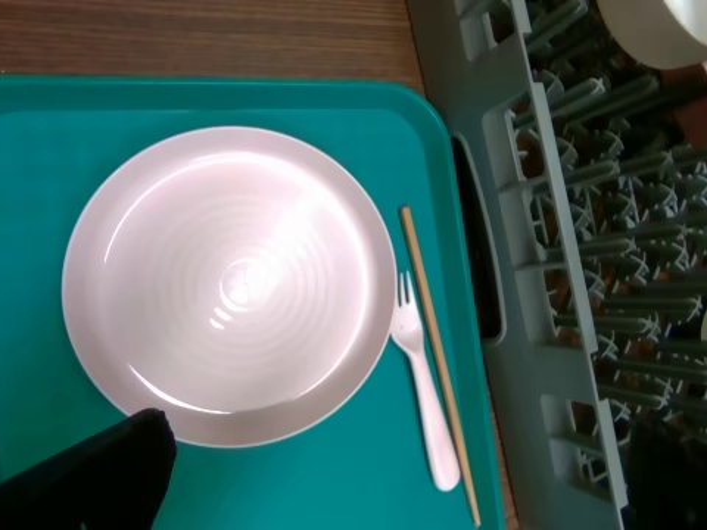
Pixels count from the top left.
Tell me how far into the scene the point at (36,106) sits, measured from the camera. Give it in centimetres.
27.8
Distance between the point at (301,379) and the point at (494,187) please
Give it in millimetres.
176
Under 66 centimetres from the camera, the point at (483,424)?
Yes.
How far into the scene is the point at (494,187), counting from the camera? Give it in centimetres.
30.9
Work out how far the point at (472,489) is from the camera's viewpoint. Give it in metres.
0.341
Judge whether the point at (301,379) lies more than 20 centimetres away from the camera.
Yes.
